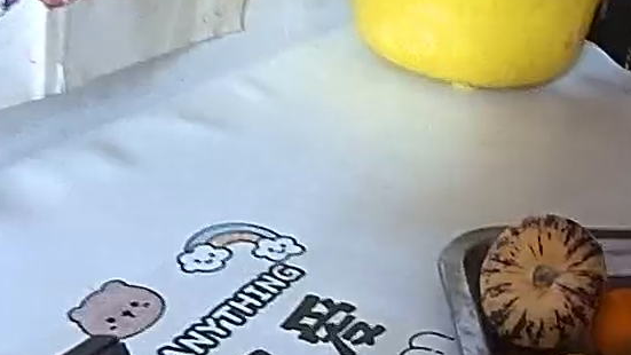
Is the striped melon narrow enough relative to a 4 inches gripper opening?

Yep.

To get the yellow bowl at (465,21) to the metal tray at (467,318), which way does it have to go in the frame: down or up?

Down.

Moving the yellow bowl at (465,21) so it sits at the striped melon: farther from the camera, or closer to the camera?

Closer.

